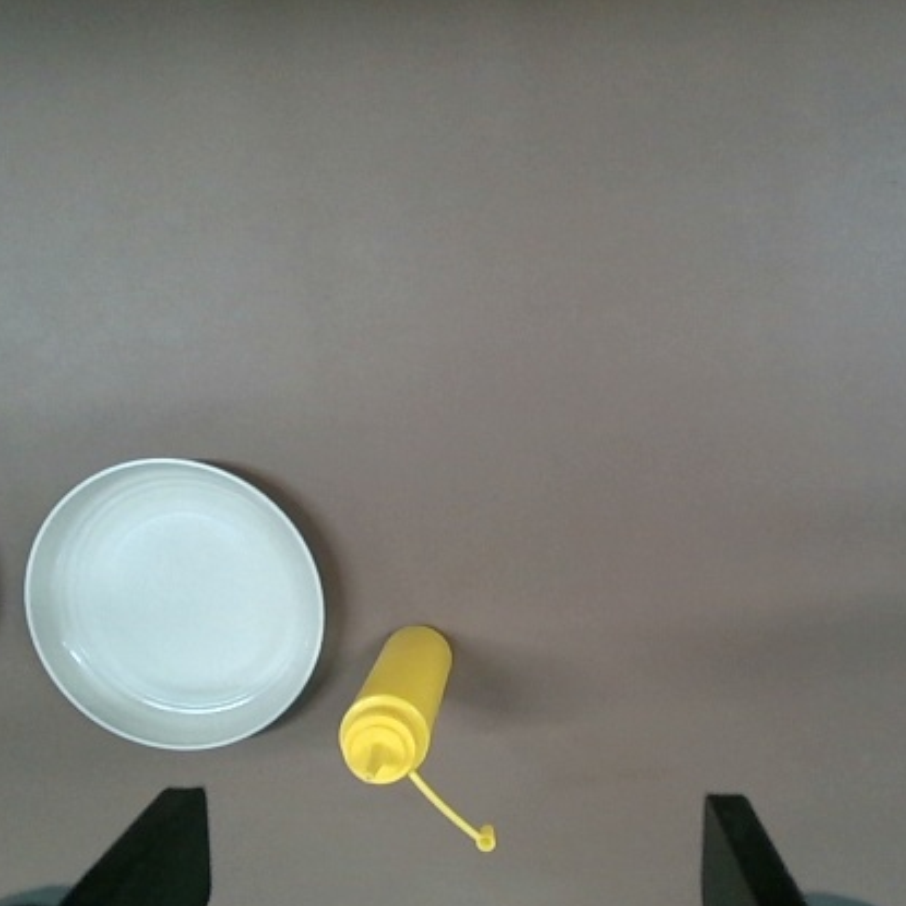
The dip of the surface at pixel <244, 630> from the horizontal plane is 2°.
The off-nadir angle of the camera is 8°.
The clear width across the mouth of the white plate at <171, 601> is 0.187 meters.
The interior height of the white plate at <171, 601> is 0.019 meters.
